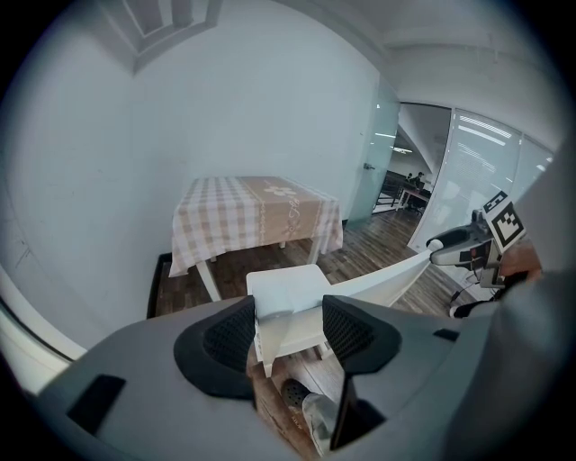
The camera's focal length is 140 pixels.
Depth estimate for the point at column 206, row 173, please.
Approx. 89.3 cm
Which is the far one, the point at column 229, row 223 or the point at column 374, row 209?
The point at column 374, row 209
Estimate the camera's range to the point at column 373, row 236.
Approx. 193.0 cm
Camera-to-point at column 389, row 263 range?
Approx. 141.7 cm
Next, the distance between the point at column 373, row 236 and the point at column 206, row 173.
Approx. 229.3 cm
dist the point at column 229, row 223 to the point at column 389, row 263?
Approx. 178.7 cm
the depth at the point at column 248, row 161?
Approx. 100.5 cm
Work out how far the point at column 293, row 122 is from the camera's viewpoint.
Approx. 99.9 cm
